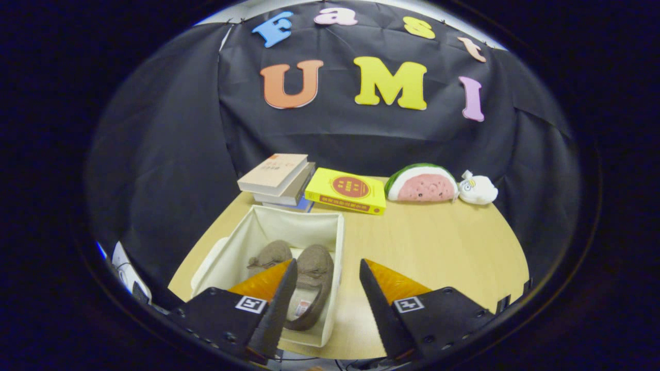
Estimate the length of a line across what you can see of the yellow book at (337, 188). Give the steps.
Physical size ≈ 26.1 cm
Opposite edges: (309, 182), (385, 199)
Size in pixels = √((385 − 309)² + (199 − 182)²) = 78 px
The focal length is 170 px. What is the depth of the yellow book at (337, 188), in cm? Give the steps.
Distance from the camera = focal length × physical size ÷ size in pixels = 170 × 26.1 ÷ 78 = 56.9 cm
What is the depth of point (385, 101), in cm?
64.9
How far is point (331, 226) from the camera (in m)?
0.29
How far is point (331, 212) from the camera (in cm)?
52.8
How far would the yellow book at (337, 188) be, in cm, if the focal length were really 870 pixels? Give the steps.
Distance from the camera = focal length × physical size ÷ size in pixels = 870 × 26.1 ÷ 78 = 291.1 cm
